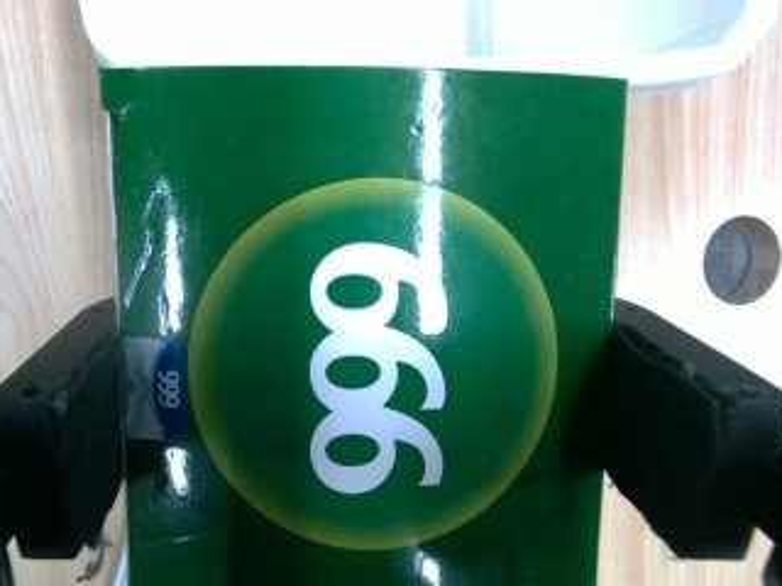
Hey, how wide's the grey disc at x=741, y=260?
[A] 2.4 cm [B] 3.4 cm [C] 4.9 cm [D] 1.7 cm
[C]
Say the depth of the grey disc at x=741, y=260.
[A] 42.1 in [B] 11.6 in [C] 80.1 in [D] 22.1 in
[B]
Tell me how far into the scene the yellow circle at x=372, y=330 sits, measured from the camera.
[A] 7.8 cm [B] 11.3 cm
[A]
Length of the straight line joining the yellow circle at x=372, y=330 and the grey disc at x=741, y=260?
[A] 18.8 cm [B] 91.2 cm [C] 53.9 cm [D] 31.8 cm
[D]
